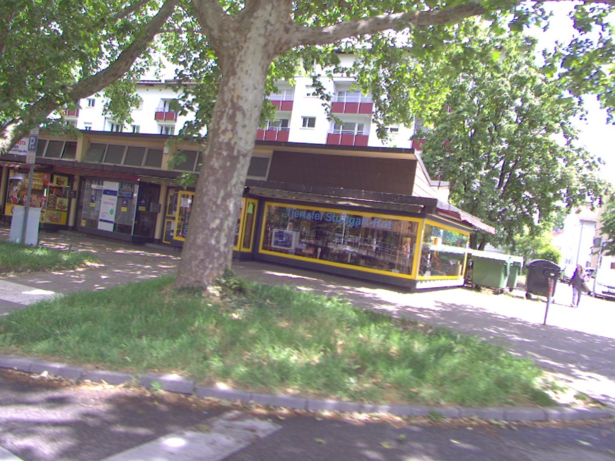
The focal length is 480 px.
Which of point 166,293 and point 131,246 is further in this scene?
point 131,246

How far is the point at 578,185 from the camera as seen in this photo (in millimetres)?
21014

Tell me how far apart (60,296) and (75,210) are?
1349 cm

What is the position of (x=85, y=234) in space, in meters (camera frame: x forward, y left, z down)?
(18.68, 8.72, 0.18)

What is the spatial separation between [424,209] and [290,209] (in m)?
4.32

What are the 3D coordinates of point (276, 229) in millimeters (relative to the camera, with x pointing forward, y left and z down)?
(15798, 1018, -34)

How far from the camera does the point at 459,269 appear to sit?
58.5 feet

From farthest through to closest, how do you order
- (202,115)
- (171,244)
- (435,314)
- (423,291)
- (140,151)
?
1. (140,151)
2. (171,244)
3. (423,291)
4. (435,314)
5. (202,115)

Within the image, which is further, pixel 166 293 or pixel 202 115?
pixel 202 115

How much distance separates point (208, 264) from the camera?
6845 millimetres

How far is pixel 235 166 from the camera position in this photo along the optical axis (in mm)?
6972

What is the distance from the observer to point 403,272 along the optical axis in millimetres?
13492

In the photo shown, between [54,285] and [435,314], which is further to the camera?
[435,314]

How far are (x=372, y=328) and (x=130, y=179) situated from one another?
13.0 meters

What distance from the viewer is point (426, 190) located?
16.5 metres

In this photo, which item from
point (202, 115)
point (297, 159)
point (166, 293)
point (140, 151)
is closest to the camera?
point (166, 293)

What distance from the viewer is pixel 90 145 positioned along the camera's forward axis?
19790 millimetres

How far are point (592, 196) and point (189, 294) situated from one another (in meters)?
23.4

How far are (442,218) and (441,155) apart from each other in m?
10.2

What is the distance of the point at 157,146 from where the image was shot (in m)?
18.5

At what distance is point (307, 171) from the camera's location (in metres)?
15.8

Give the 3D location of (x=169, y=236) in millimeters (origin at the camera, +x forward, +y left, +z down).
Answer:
(18374, 5325, 236)

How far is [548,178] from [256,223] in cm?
1438
